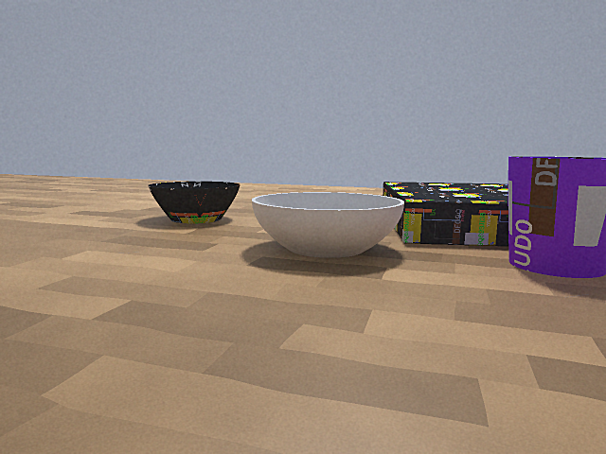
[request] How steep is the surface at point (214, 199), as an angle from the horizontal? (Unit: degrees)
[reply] ~63°.
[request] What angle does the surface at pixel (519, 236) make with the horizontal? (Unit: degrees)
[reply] ~84°.
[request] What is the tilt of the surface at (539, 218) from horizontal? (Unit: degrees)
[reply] ~85°.
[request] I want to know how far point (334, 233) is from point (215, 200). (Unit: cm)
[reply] ~16.2 centimeters.
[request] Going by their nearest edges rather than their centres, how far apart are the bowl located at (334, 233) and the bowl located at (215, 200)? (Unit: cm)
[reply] ~7.2 centimeters.
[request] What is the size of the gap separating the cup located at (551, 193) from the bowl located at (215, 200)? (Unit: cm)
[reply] ~22.1 centimeters.
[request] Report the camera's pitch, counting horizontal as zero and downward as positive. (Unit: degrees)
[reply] ~10°.
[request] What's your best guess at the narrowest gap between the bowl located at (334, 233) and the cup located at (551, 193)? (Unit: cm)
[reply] ~6.0 centimeters.
